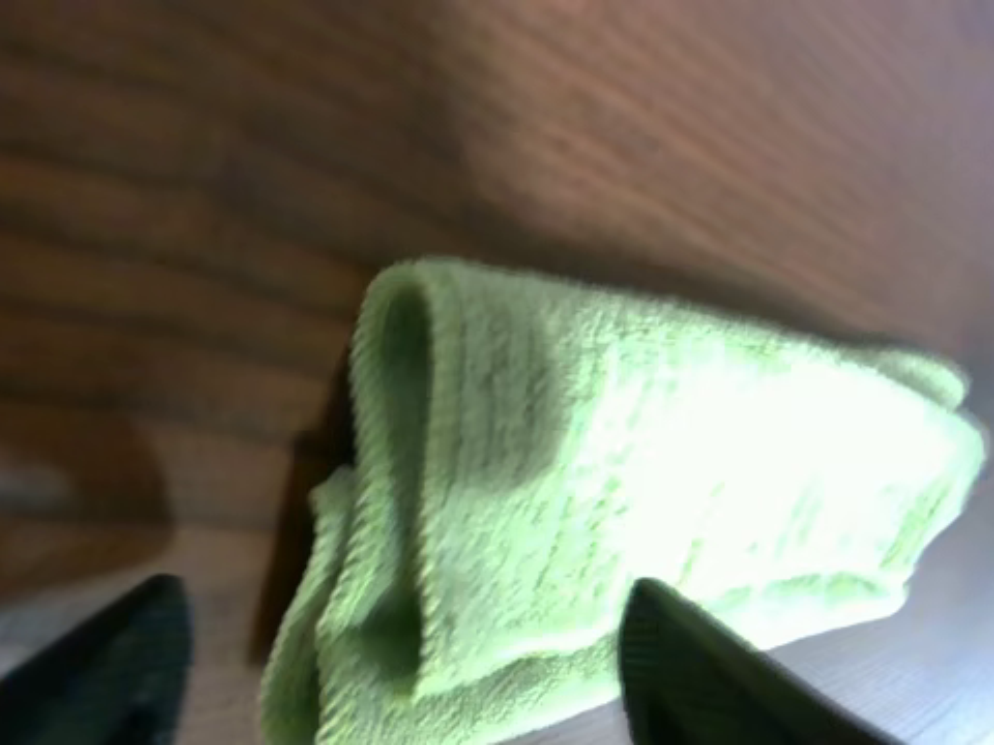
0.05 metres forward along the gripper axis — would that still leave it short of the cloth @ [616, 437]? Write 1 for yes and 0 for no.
0

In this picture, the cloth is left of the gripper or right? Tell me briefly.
The answer is right.

